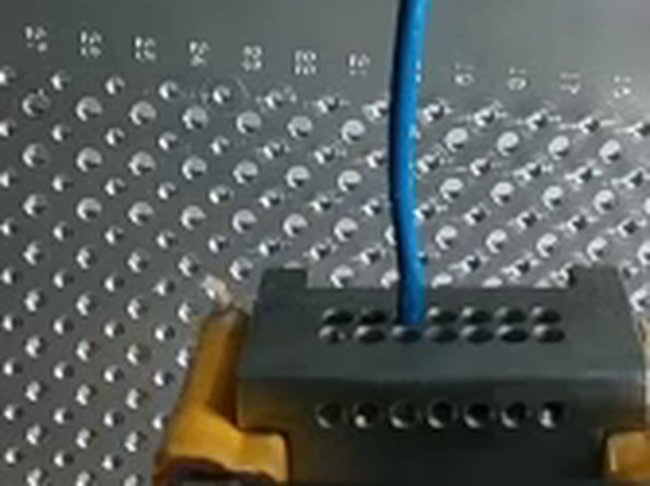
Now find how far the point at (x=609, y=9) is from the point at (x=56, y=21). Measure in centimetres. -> Straight line: 20.4 centimetres.
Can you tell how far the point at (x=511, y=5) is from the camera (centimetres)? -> Approximately 42.5 centimetres.
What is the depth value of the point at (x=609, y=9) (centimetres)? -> Roughly 42.3 centimetres.
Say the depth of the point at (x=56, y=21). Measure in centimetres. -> Somewhere near 44.1 centimetres.
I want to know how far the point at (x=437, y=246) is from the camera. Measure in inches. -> Approximately 18.1 inches.
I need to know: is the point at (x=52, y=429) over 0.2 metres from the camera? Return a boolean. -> True
